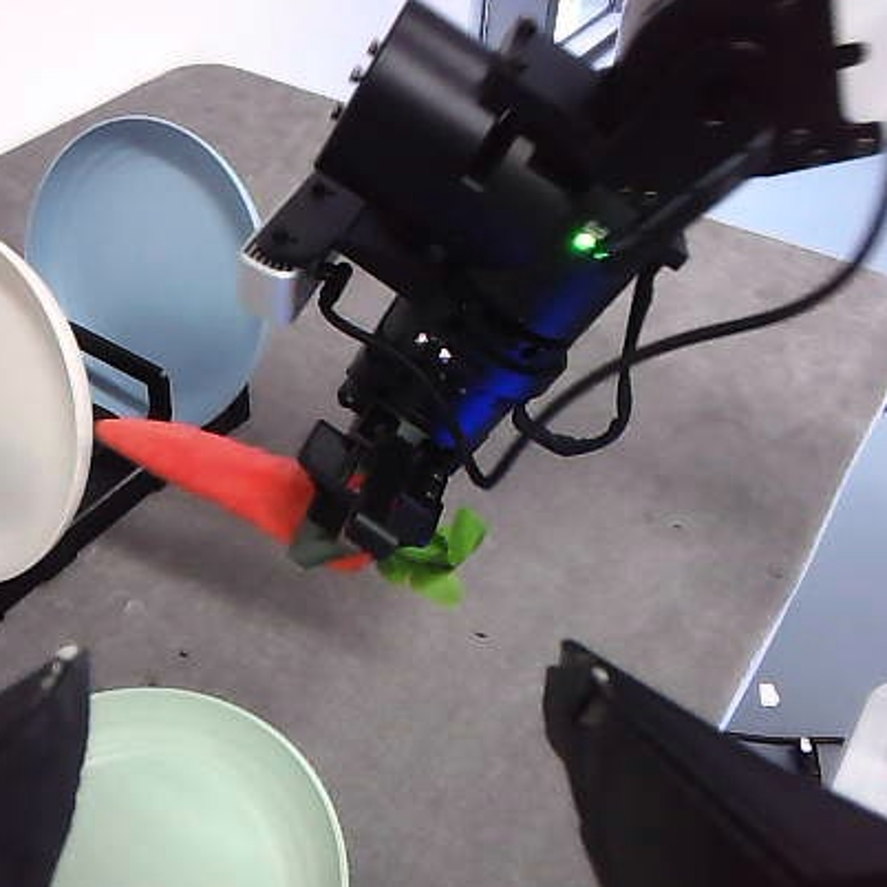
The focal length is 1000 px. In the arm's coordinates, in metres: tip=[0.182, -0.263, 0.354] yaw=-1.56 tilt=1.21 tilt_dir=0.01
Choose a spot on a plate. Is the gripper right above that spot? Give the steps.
Plate: pixel (186, 883)
Going straight down, the gripper lands: below the image
Offset right in the image ≈ -0.063 m
Offset up in the image ≈ 0.143 m
Image right, in the arm's axes = (cos(yaw), sin(yaw)) = (cos(-1.56), sin(-1.56)) = (0.011, -1.000)
Image up, in the arm's axes = (-sin(yaw), cos(yaw)) = (1.000, 0.011)
Move = offset right · image right + offset up · image up = -0.063 · (0.011, -1.000) + 0.143 · (1.000, 0.011) = (0.142, 0.065) m
New position = tip + move = (0.182, -0.263) + (0.142, 0.065) = (0.324, -0.198) m
Distance to move = √(0.142² + 0.065²) = 0.156 m
Lined up (within 0.02 m)? 0.156 ≥ 0.02, so no
